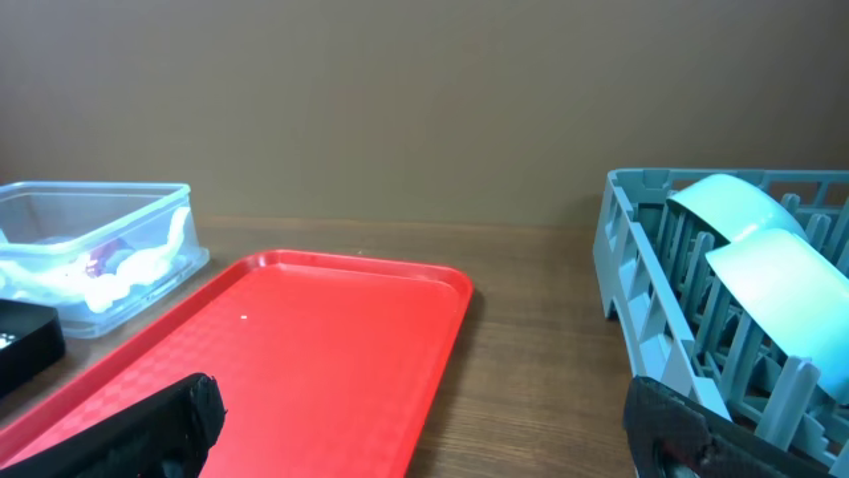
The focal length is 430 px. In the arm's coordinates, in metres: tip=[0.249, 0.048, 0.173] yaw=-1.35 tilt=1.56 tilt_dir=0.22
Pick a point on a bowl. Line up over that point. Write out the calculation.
Bowl: at (783, 280)
Where the gripper would land: below the picture
Offset right in the picture ≈ 0.211 m
Offset up in the picture ≈ 0.150 m
Picture right, in the arm's axes = (cos(yaw), sin(yaw)) = (cos(-1.35), sin(-1.35)) = (0.219, -0.976)
Picture up, in the arm's axes = (-sin(yaw), cos(yaw)) = (0.976, 0.219)
Move = offset right × picture right + offset up × picture up = 0.211 × (0.219, -0.976) + 0.150 × (0.976, 0.219) = (0.193, -0.173) m
New position = tip + move = (0.249, 0.048) + (0.193, -0.173) = (0.442, -0.125) m
Distance to move = √(0.193² + (-0.173)²) = 0.259 m
Lined up before moving (within 0.02 m)? 0.259 ≥ 0.02, so no
